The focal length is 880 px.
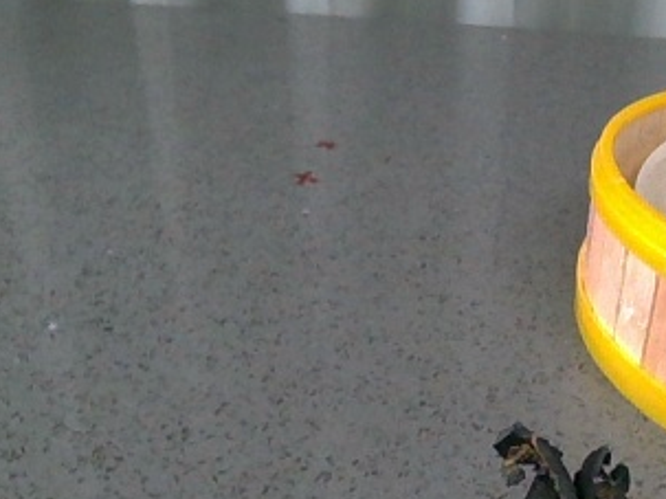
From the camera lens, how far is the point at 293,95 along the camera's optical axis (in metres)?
0.589

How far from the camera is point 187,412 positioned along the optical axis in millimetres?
292

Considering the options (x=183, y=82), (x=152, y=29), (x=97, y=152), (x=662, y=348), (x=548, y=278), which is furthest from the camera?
(x=152, y=29)

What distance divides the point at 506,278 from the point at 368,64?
13.07 inches

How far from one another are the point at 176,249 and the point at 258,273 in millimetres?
43

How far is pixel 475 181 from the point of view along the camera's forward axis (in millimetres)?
454

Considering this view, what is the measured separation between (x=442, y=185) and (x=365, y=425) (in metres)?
0.196

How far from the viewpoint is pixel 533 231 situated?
0.400m

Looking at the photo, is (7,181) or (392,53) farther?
(392,53)

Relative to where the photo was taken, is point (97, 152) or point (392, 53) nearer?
point (97, 152)

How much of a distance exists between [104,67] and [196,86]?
0.274 feet

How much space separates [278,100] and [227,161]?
0.351ft

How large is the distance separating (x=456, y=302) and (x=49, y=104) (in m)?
0.333

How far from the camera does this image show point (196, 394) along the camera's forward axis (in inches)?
11.84

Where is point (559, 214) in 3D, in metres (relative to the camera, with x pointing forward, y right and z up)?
(0.417, 0.110, 0.017)

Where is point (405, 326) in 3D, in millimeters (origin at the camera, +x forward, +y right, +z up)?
(333, 28, -29)

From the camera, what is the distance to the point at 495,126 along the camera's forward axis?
0.530 m

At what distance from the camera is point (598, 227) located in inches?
11.74

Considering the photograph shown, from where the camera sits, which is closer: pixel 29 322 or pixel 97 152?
pixel 29 322

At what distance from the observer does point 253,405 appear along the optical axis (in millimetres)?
294

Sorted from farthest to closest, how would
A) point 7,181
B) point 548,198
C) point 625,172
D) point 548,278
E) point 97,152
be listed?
point 97,152, point 7,181, point 548,198, point 548,278, point 625,172

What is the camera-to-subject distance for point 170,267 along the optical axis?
0.381 m

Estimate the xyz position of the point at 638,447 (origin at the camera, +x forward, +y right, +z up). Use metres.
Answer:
(0.264, 0.096, -0.063)
